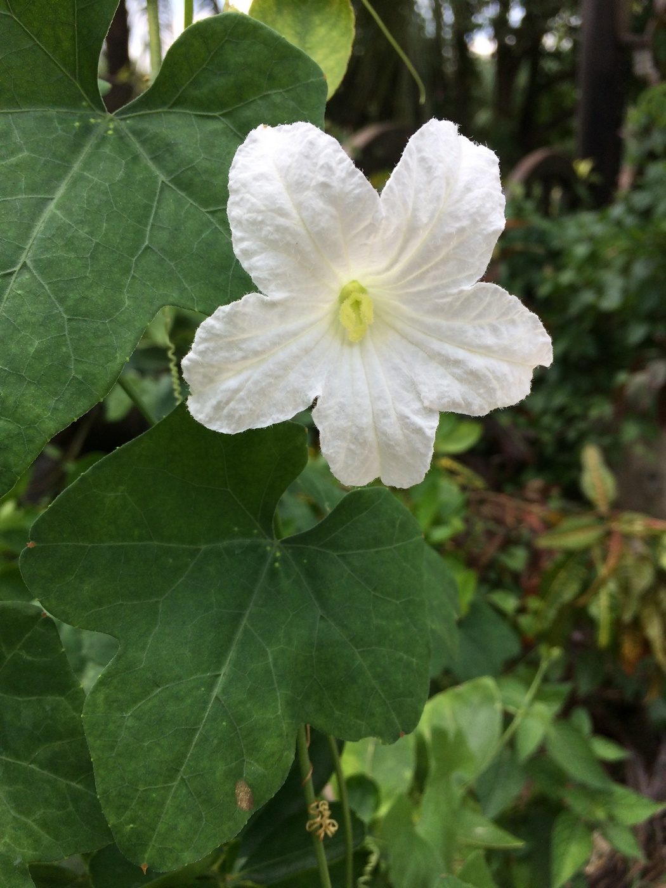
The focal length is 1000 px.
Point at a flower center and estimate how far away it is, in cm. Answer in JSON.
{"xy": [355, 310], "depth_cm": 15.9}
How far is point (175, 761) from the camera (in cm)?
14.9
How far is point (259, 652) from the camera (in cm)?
16.1
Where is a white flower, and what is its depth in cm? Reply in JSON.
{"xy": [364, 301], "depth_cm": 15.9}
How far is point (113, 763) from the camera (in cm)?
14.7
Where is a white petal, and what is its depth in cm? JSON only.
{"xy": [300, 212], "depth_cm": 14.5}
